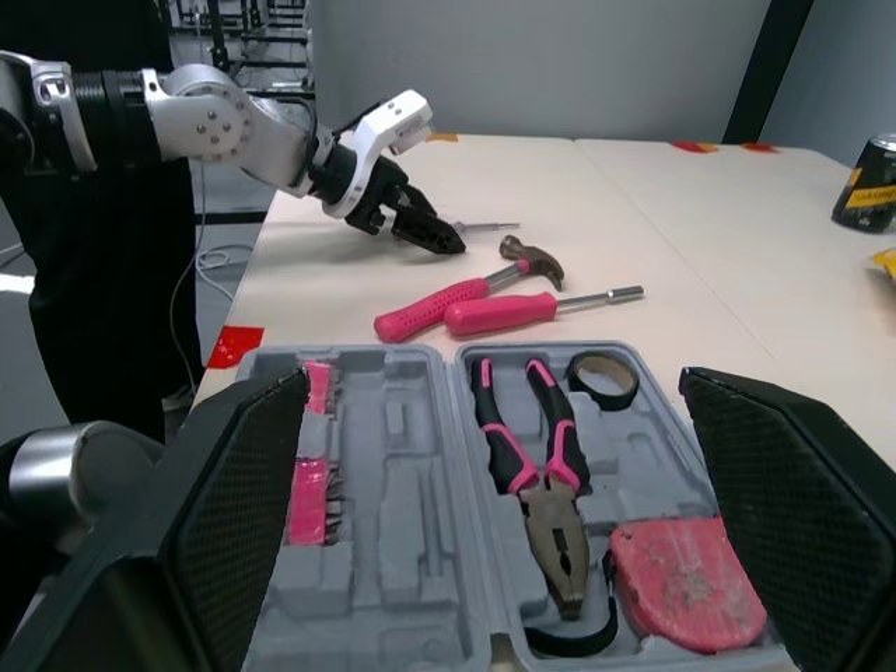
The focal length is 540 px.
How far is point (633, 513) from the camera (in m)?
0.258
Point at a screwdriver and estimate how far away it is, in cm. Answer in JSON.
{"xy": [478, 315], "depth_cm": 38.3}
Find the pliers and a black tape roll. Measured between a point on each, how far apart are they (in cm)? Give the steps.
Pliers: pixel (555, 528), depth ≈ 24.6 cm
Black tape roll: pixel (608, 364), depth ≈ 34.5 cm
Difference across the image ≈ 8.7 cm
Depth difference = 34.5 - 24.6 = 9.9 cm
Total distance = sqrt(difference across the image^2 + depth difference^2) = sqrt(8.7^2 + 9.9^2) = 13.2 cm
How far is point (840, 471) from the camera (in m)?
0.064
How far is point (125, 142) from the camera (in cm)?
34.0
